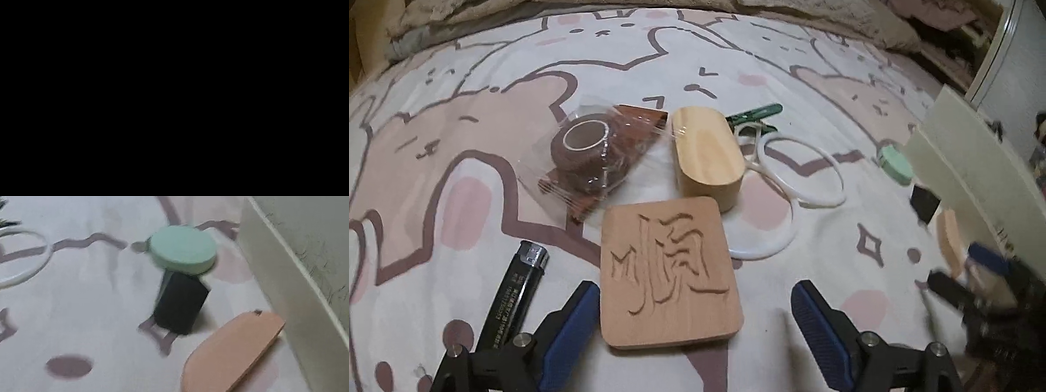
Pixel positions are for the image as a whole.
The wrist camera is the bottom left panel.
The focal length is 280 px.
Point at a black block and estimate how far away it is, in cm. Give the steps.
Position in the image: (179, 305)
Edge pixels: (170, 333), (189, 274)
Apparent size = √((189 − 170)² + (333 − 274)²) = 62 px
Physical size ≈ 3.4 cm
Depth = focal length × physical size ÷ apparent size = 280 × 3.4 ÷ 62 = 15.4 cm
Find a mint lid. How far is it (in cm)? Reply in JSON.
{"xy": [184, 249], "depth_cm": 19.3}
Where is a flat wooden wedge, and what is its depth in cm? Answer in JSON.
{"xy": [227, 362], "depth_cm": 12.6}
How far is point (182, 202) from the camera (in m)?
0.26
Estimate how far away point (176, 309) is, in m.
0.15
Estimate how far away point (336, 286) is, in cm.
10.9
